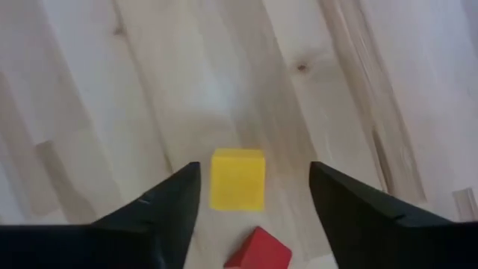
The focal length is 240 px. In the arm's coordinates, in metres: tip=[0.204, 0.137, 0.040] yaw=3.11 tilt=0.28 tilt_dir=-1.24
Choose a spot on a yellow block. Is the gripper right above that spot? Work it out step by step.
Yellow block: at (238, 179)
Going straight down, the gripper lands at: (261, 164)
Offset right in the picture: about -0.012 m
Offset up in the picture: about -0.009 m
Picture right, in the arm's axes = (cos(yaw), sin(yaw)) = (cos(3.11), sin(3.11)) = (-1.000, 0.032)
Picture up, in the arm's axes = (-sin(yaw), cos(yaw)) = (-0.032, -1.000)
Move = offset right * picture right + offset up * picture up = -0.012 * (-1.000, 0.032) + (-0.009) * (-0.032, -1.000) = (0.012, 0.009) m
Target = tip + move = (0.204, 0.137) + (0.012, 0.009) = (0.216, 0.146) m
Distance to move = sqrt(0.012^2 + 0.009^2) = 0.015 m
Lined up (within 0.02 m)? 0.015 < 0.02, so yes
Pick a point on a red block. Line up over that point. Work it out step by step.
Red block: at (258, 251)
Going straight down, the gripper lands at: (261, 164)
Offset right in the picture: about -0.001 m
Offset up in the picture: about -0.060 m
Picture right, in the arm's axes = (cos(yaw), sin(yaw)) = (cos(3.11), sin(3.11)) = (-1.000, 0.032)
Picture up, in the arm's axes = (-sin(yaw), cos(yaw)) = (-0.032, -1.000)
Move = offset right * picture right + offset up * picture up = -0.001 * (-1.000, 0.032) + (-0.060) * (-0.032, -1.000) = (0.003, 0.060) m
Target = tip + move = (0.204, 0.137) + (0.003, 0.060) = (0.207, 0.197) m
Distance to move = sqrt(0.003^2 + 0.060^2) = 0.060 m
Lined up before the move (within 0.02 m)? 0.060 >= 0.02, so no
